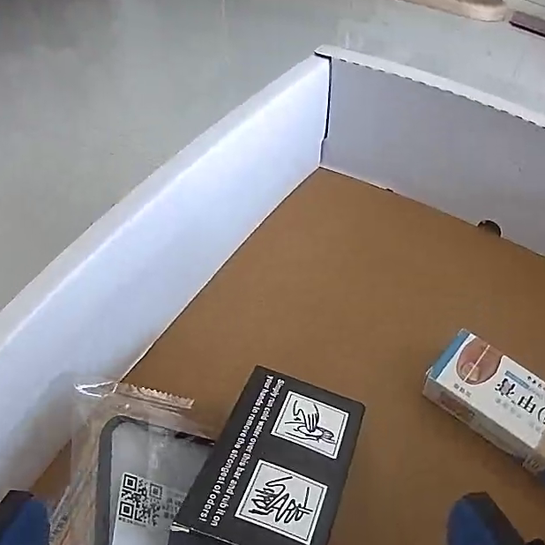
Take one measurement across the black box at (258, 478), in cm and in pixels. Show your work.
Real size ≈ 5.3 cm
Opposite edges: (206, 461), (338, 505)
Apparent size = sqrt((338 - 206)^2 + (505 - 461)^2) = 139 px
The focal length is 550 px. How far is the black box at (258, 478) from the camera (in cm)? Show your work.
Depth = focal length * real size / apparent size = 550 * 5.3 / 139 = 21.0 cm
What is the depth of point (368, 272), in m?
0.353
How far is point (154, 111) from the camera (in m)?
1.497
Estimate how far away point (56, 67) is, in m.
1.755
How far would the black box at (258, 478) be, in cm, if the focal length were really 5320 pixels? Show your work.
Depth = focal length * real size / apparent size = 5320 * 5.3 / 139 = 202.8 cm
